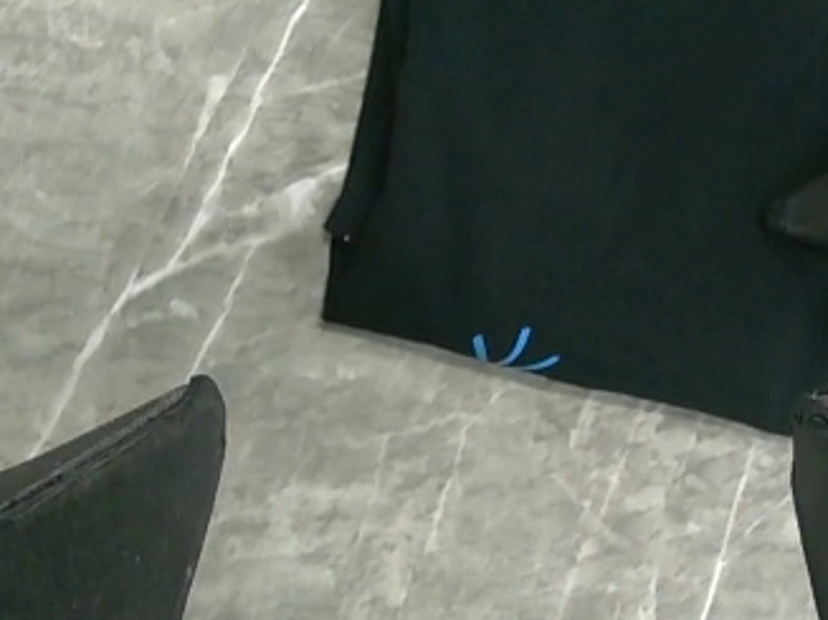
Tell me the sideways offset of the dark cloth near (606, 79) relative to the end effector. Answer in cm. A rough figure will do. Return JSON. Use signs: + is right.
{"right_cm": 3}
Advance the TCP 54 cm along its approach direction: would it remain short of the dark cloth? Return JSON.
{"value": false}
